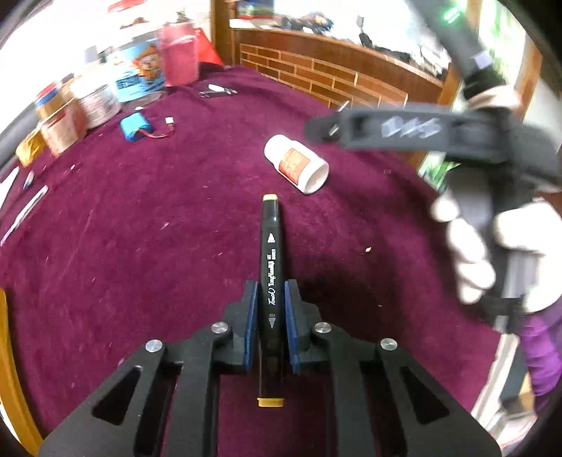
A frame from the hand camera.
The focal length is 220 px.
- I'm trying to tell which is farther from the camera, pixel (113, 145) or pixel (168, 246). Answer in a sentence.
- Measured from the camera, the farther of pixel (113, 145) and pixel (168, 246) is pixel (113, 145).
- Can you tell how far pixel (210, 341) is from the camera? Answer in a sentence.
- Measured from the camera, pixel (210, 341) is 6.8cm away.
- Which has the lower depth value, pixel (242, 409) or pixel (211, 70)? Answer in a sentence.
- Between pixel (242, 409) and pixel (211, 70), the one more in the foreground is pixel (242, 409).
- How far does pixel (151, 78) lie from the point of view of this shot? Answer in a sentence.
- Pixel (151, 78) appears at a camera distance of 26.1cm.
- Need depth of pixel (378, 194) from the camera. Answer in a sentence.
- Pixel (378, 194) is at a depth of 20.0cm.
